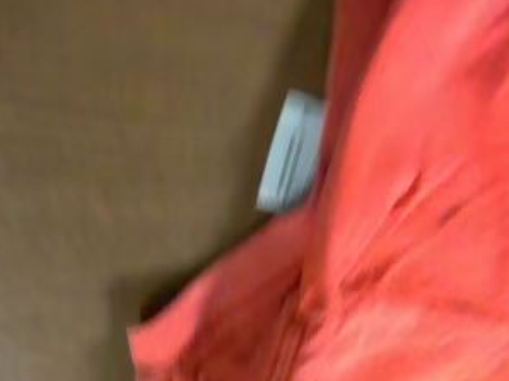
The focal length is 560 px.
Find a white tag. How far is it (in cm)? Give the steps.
Location: (296, 140)
Endpoints: (279, 211), (310, 96)
Size in the image = √((310 − 279)² + (211 − 96)²) = 119 px
Actual size ≈ 3.8 cm
Depth = focal length × actual size ÷ size in the image = 560 × 3.8 ÷ 119 = 17.9 cm
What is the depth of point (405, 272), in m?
0.196
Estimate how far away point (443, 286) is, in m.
0.201
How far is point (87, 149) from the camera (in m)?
0.168
